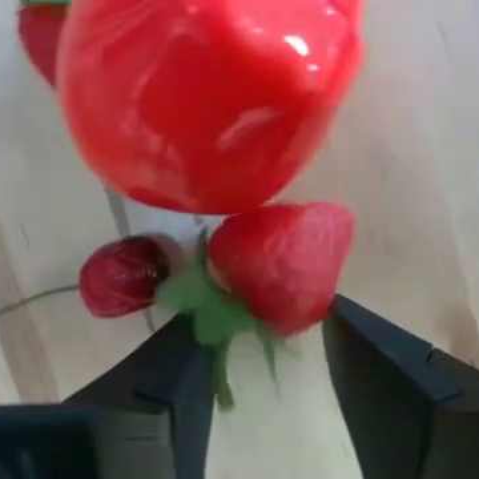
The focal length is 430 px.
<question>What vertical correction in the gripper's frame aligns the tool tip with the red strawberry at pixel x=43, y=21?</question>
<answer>2.7 in up</answer>
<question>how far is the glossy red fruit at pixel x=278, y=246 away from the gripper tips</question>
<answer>approx 0.9 in</answer>
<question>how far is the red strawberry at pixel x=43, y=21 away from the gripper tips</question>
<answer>approx 3.5 in</answer>
